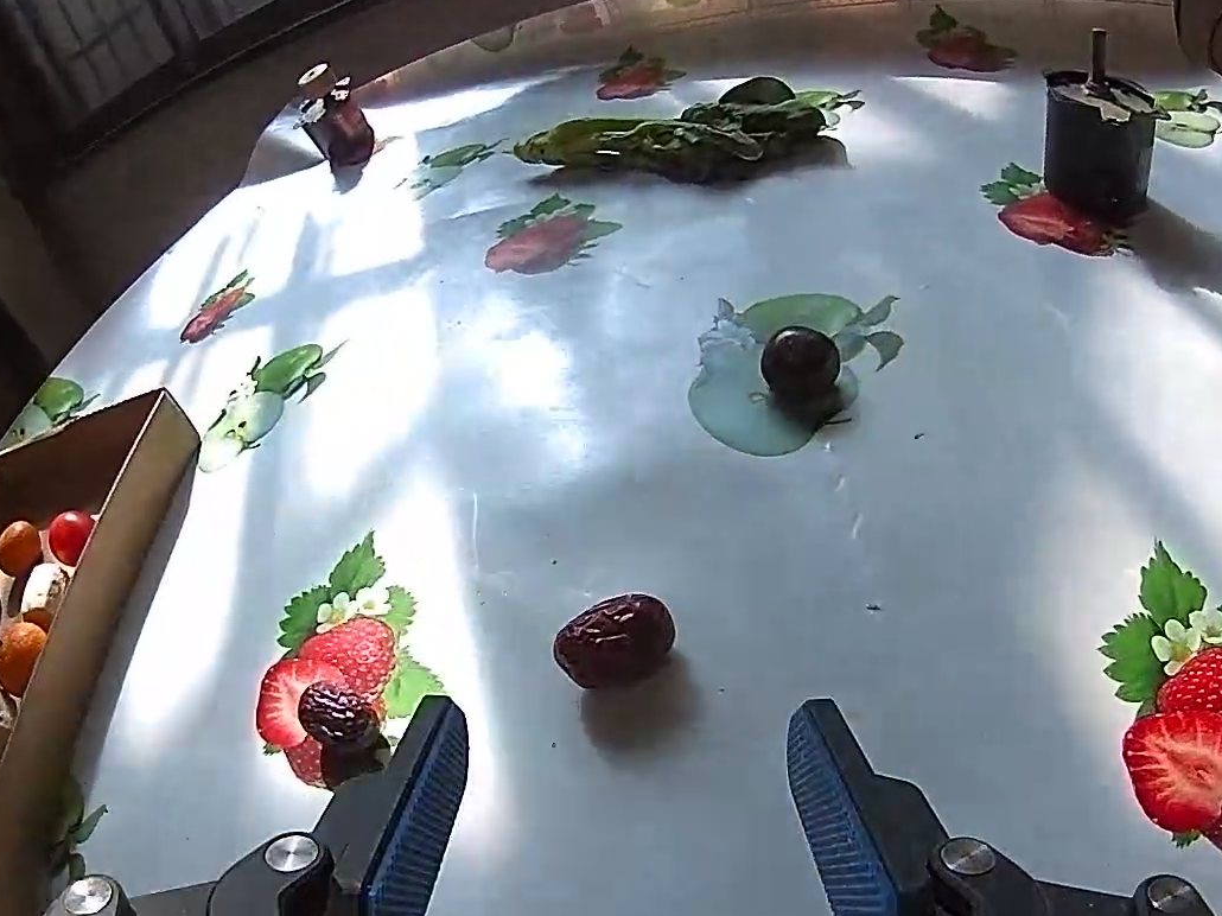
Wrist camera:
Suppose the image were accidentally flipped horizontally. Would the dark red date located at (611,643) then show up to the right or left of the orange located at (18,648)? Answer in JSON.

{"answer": "left"}

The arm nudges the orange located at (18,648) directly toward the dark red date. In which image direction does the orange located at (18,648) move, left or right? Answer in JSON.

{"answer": "right"}

